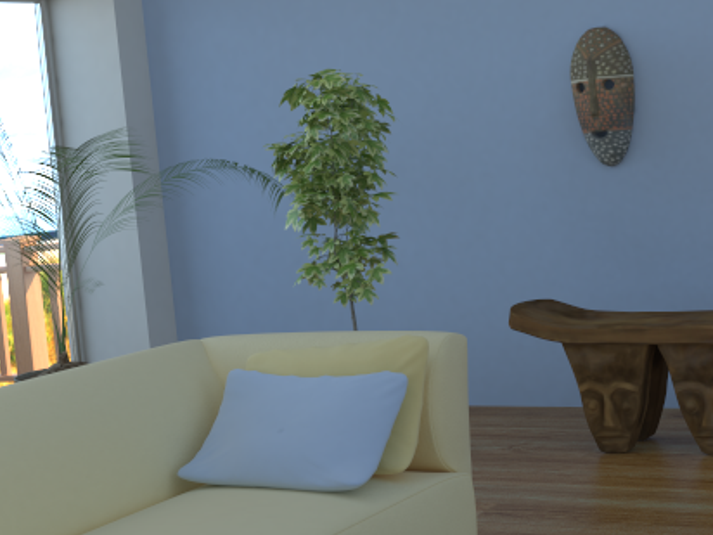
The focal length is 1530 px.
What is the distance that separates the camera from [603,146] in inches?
231

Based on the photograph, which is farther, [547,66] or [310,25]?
[310,25]

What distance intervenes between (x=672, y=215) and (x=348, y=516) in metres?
2.82

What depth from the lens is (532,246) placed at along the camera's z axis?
20.3 feet

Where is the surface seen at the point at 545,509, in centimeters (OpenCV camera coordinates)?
(56, 71, 464)

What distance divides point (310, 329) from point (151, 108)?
1303mm

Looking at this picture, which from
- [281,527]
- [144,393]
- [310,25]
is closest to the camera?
[281,527]

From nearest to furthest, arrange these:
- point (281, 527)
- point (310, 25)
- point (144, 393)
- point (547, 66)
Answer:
point (281, 527), point (144, 393), point (547, 66), point (310, 25)

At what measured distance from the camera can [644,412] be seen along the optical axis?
5.28 m

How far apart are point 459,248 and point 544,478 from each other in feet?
5.02

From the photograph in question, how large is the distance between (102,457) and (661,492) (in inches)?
73.1

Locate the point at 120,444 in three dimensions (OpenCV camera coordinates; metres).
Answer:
(-0.57, 0.42, 3.72)

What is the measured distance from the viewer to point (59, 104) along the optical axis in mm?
7168

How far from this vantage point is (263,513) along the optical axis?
3.42 meters

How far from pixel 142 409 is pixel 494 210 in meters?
2.71

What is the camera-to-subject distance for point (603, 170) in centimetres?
597

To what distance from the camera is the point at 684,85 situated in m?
5.75

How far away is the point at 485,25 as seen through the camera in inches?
242

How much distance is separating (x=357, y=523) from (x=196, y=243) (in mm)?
3812

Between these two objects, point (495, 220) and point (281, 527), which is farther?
point (495, 220)

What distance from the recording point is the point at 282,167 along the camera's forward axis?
556cm

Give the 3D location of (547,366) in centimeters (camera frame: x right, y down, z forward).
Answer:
(76, 39, 621)

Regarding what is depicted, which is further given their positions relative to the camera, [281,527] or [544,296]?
[544,296]
